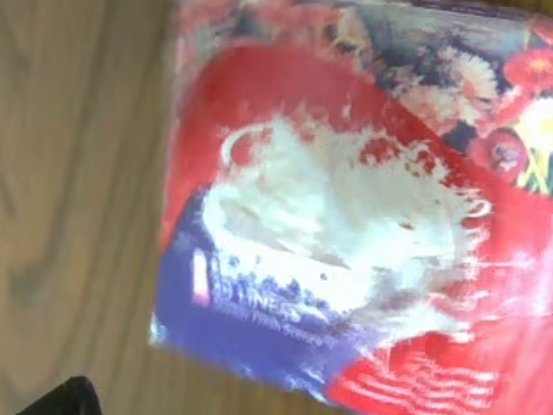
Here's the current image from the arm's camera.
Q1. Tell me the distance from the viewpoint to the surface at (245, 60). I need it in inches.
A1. I'd say 6.3 inches.

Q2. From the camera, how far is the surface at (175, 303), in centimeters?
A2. Roughly 18.7 centimeters from the viewpoint.

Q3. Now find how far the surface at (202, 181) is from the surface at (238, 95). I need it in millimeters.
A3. I get 28 millimeters.

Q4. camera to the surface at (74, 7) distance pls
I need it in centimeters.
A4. 26.8 centimeters.

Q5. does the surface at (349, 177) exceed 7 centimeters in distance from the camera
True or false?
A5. True.

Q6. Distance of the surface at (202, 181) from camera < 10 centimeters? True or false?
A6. False.

